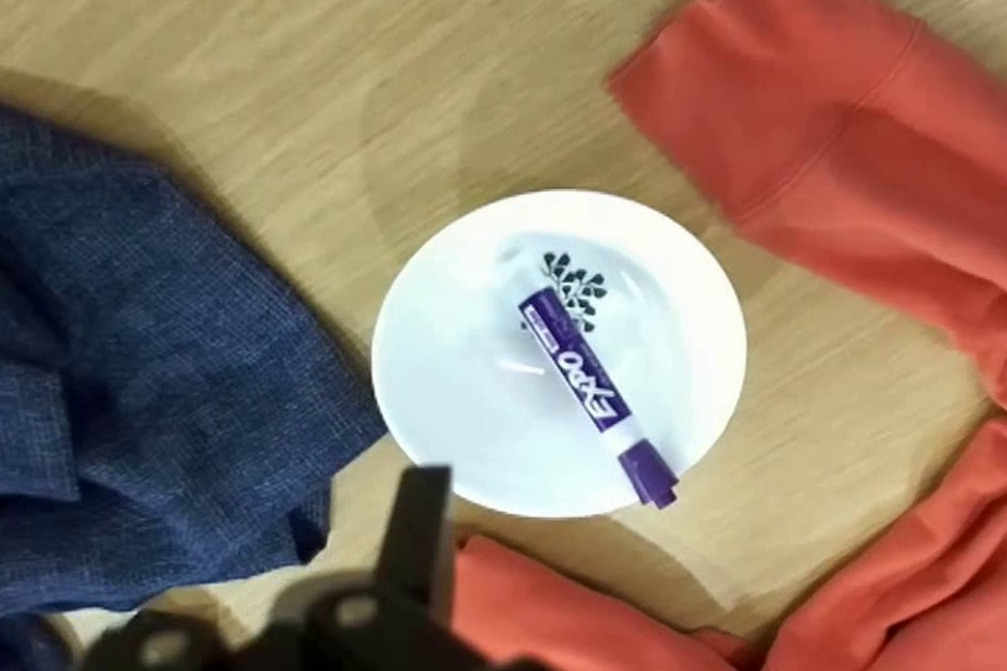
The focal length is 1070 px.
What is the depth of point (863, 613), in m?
0.571
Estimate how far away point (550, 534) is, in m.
0.549
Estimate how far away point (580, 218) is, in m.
0.433
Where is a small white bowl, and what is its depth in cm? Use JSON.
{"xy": [480, 408], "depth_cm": 47.4}
